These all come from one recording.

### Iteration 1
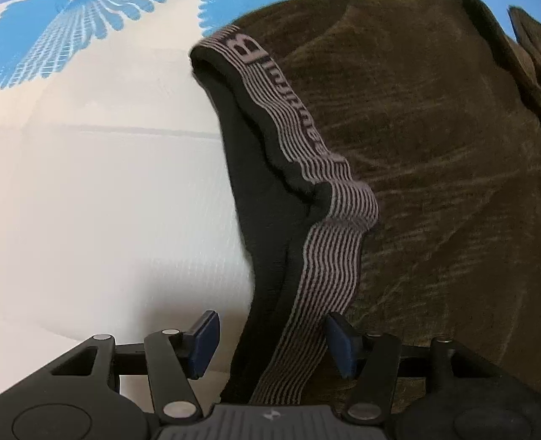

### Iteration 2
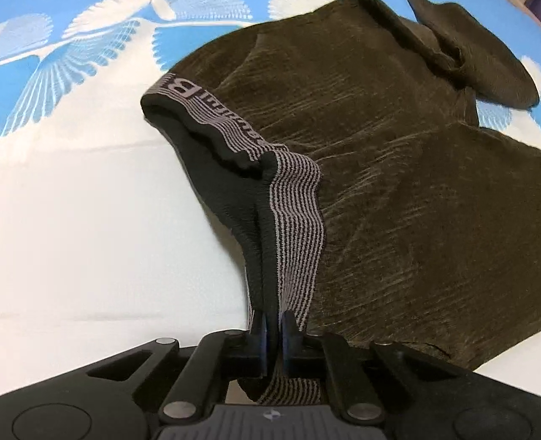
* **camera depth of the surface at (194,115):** 0.212 m
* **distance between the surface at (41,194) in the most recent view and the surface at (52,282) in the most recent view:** 0.074 m
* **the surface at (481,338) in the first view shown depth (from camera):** 0.167 m
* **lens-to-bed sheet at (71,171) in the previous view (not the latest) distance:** 0.169 m
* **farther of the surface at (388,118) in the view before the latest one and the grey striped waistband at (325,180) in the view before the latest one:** the surface at (388,118) in the view before the latest one
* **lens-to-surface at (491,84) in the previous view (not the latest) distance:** 0.246 m
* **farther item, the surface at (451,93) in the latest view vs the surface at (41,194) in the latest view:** the surface at (451,93) in the latest view
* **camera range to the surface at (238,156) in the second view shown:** 0.185 m
